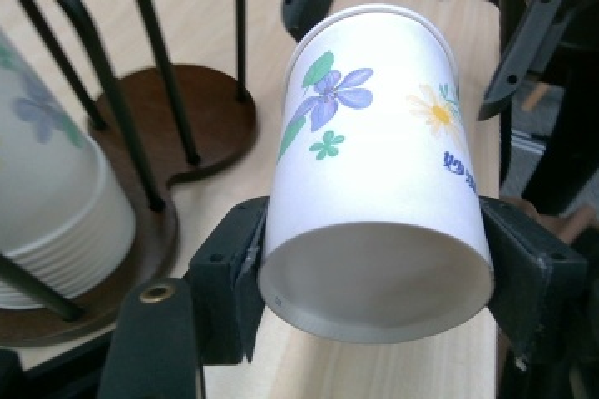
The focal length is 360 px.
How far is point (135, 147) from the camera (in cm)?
16.1
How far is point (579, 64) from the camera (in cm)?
33.3
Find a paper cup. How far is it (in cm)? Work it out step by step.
Location: (376, 276)
Endpoints: (271, 193), (468, 158)
Size in the image = sqrt((468 - 271)^2 + (193 - 158)^2) = 200 px
Real size: about 4.3 cm
Depth = focal length * real size / size in the image = 360 * 4.3 / 200 = 7.7 cm
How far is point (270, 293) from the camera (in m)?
0.079
